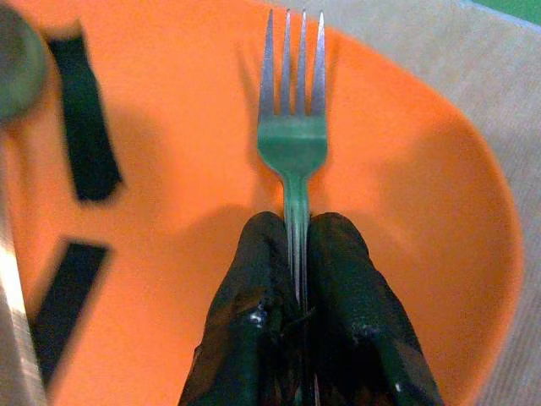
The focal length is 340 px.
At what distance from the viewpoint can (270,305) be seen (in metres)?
0.062

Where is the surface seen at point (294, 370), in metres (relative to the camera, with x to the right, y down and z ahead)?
(0.005, 0.034, 0.069)

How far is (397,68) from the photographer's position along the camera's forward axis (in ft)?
0.439

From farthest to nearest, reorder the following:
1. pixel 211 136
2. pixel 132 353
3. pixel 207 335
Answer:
1. pixel 211 136
2. pixel 132 353
3. pixel 207 335

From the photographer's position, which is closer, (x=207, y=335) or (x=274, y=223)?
(x=207, y=335)

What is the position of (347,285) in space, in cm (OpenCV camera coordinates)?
(1.5, 1.6, 6.6)

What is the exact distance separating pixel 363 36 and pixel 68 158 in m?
0.130

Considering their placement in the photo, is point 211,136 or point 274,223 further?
point 211,136

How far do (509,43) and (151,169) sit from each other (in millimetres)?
159

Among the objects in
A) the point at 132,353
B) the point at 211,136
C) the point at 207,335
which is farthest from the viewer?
the point at 211,136

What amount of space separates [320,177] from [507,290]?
6.2 cm

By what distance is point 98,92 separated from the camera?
13.6 cm

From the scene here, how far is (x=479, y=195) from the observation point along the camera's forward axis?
4.35 inches

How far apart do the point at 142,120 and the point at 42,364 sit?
84 mm

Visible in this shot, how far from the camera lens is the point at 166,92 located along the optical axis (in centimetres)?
13.5

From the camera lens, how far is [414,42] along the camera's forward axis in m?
0.151

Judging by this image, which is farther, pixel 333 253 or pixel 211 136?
pixel 211 136

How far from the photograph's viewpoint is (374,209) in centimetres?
11.0

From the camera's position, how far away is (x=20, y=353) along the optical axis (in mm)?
96

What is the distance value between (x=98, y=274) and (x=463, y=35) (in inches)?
6.89

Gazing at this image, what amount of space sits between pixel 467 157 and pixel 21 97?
16.4 centimetres

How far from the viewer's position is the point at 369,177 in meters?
0.115

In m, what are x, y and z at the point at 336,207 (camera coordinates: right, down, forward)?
(0.021, 0.002, 0.112)
